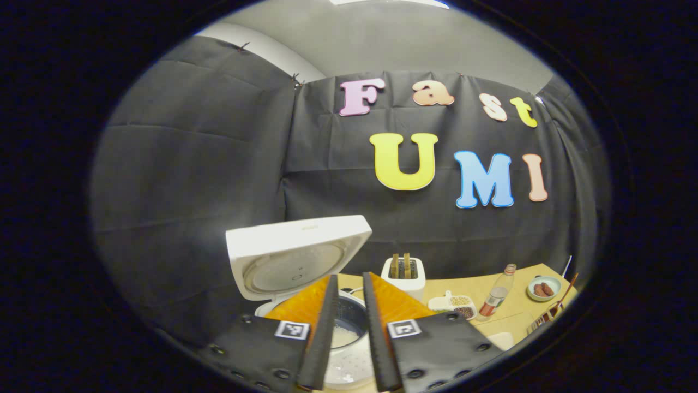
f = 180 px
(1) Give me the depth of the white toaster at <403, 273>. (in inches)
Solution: 20.0 inches
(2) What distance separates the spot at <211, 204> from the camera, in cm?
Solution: 59.2 centimetres
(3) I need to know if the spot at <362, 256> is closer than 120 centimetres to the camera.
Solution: Yes
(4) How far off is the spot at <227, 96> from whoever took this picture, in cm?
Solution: 57.9 centimetres
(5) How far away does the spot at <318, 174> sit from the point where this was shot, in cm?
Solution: 95.3 centimetres
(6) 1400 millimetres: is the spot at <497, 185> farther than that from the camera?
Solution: No
